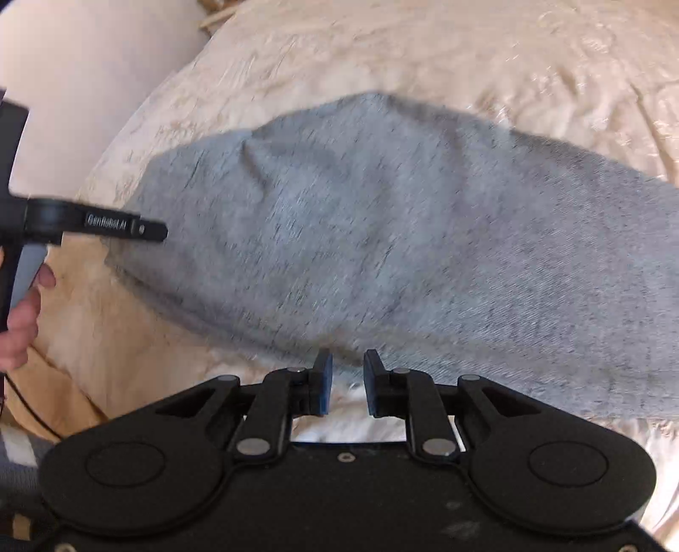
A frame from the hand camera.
The estimated depth of point x=577, y=253 from the camera is 180 millimeters.
The camera's distance to point x=230, y=278 comes out to 247 millimeters.
A string stretched from point x=328, y=248 to point x=230, y=278 would measure 85 millimeters.
Along the camera's viewing axis, point x=287, y=190 is 264 millimeters out.
The offset in depth of point x=328, y=248 relative to point x=545, y=257 is 49 millimeters.
The depth of point x=546, y=336 is 169 millimeters.
Point x=430, y=139 appears at a camera distance of 243 millimeters.
